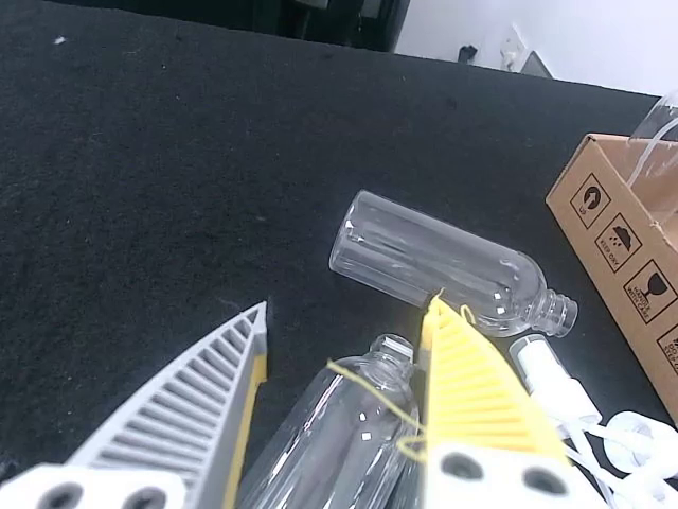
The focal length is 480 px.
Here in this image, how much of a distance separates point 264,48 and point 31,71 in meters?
0.174

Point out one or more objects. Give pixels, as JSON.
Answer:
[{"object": "clear bottle", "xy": [339, 435]}]

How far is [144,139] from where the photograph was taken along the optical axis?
302 mm

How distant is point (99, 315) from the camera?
214mm

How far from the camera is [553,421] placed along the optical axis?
20.7cm

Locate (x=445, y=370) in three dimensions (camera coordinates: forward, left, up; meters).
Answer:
(0.113, -0.028, -0.029)

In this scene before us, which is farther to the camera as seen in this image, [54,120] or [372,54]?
[372,54]

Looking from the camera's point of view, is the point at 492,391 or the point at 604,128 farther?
the point at 604,128

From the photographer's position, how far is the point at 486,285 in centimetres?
22.4

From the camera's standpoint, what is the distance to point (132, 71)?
0.351 metres

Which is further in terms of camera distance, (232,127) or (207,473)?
(232,127)

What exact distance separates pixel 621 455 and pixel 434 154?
0.215 metres

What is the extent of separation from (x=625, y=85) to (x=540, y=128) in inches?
32.33

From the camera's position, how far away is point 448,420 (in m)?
0.099

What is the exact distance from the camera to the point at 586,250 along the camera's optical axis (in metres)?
0.288

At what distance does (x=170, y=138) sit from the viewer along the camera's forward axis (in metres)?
0.306

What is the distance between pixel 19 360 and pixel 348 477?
0.454 feet

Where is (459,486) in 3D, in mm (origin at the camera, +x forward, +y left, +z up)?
(73, -20, -36)
